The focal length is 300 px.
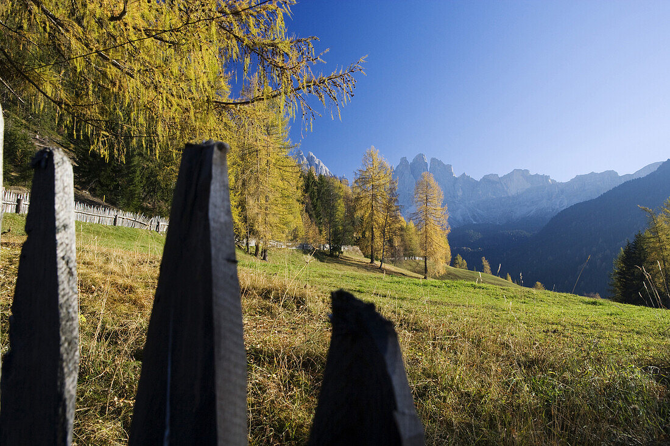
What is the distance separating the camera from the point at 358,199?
28453 millimetres

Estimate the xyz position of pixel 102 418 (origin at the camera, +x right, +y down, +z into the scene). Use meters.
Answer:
(-1.32, 1.12, 1.69)

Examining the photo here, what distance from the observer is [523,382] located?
2.41 metres

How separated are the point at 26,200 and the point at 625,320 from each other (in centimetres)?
2129

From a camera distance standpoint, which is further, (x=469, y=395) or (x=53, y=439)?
(x=469, y=395)

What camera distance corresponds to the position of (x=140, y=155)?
21.4 m

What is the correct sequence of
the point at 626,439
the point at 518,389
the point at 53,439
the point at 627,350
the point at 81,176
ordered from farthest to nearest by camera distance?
1. the point at 81,176
2. the point at 627,350
3. the point at 518,389
4. the point at 626,439
5. the point at 53,439

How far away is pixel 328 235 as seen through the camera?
3988cm

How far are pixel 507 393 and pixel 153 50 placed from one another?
4.68 m

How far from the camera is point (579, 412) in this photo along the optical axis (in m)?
2.05

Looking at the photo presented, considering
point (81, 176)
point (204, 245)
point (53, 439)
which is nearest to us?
point (204, 245)

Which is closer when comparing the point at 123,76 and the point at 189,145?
the point at 189,145

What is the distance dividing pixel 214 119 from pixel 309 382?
333cm

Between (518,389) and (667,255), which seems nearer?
(518,389)

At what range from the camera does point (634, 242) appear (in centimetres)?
2862

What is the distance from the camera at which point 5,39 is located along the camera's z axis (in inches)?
133

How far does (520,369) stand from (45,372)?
3270 millimetres

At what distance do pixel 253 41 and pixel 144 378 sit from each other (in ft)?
13.4

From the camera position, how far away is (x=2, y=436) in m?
0.78

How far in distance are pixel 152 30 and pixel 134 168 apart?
2101 cm

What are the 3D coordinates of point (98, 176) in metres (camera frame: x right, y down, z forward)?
(-16.41, -3.25, 20.61)

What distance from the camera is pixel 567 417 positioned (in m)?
2.02

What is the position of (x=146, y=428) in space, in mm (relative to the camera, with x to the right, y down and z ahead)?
(-403, 440, 636)
